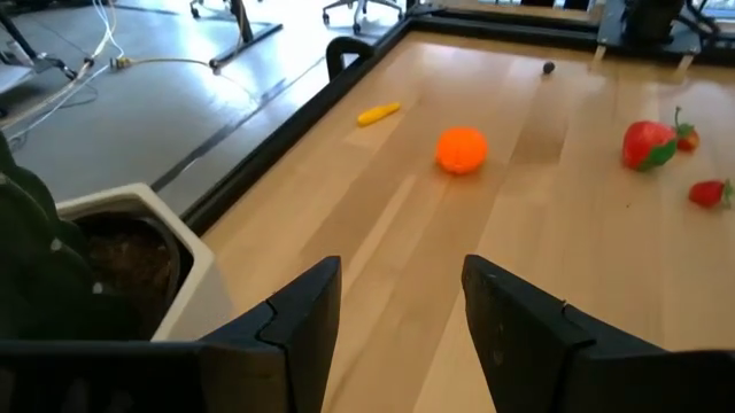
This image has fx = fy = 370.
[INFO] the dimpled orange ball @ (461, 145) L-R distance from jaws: 8 cm to the right
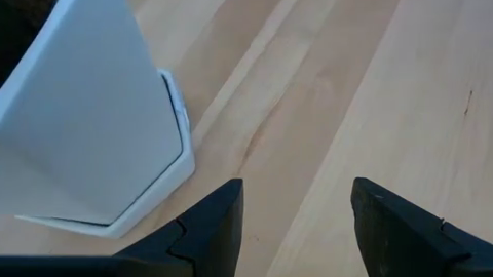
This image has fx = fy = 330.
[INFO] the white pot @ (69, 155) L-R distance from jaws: 9 cm to the left
